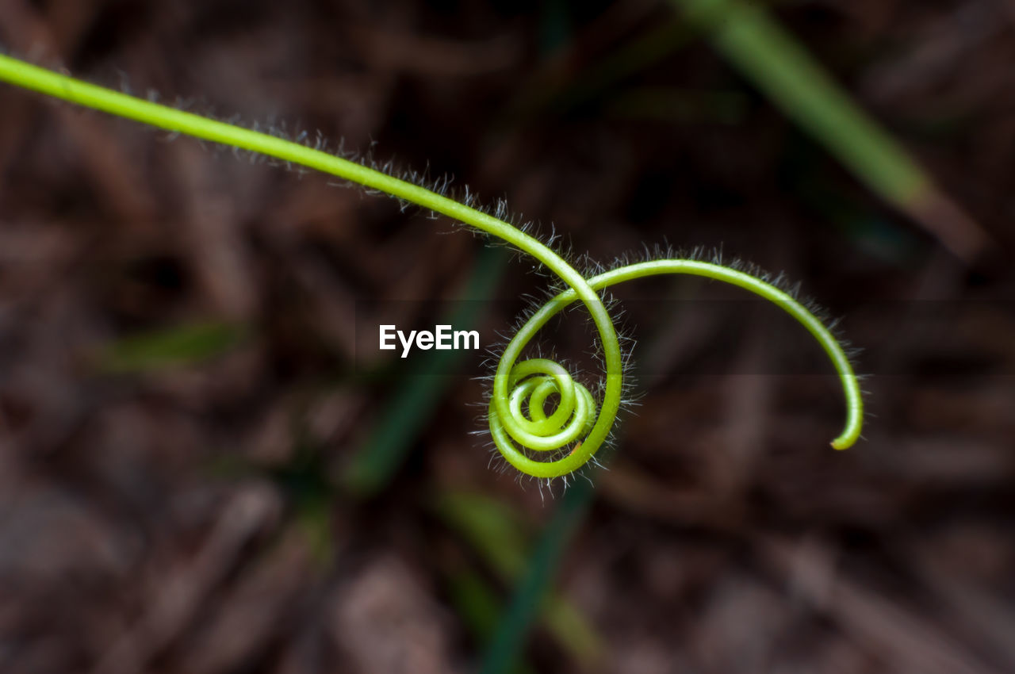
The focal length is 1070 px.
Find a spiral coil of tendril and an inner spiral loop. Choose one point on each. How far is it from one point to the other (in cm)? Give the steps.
Spiral coil of tendril: at (576, 397), depth: about 7.4 cm
Inner spiral loop: at (536, 404), depth: about 7.6 cm
Offset in the image plane: about 0.3 cm
Depth offset = 7.6 - 7.4 = 0.2 cm
Distance = sqrt(offset in the image plane^2 + depth offset^2) = sqrt(0.3^2 + 0.2^2) = 0.4 cm
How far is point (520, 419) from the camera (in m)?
0.074
